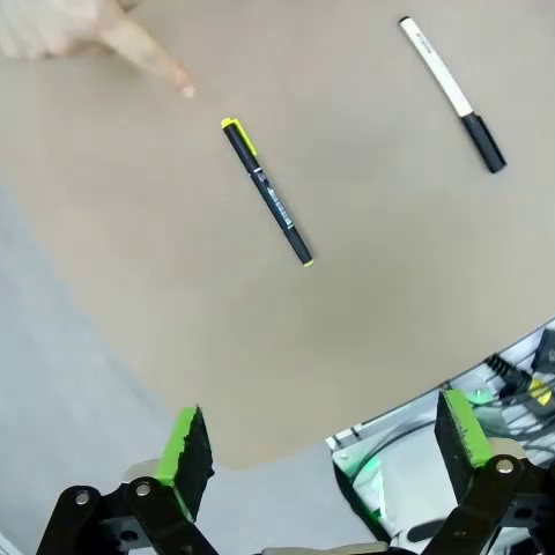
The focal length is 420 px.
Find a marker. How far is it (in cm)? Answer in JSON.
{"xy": [234, 132], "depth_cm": 31.0}
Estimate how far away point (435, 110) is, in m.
0.289
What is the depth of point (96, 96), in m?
0.323
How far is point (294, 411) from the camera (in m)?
0.390
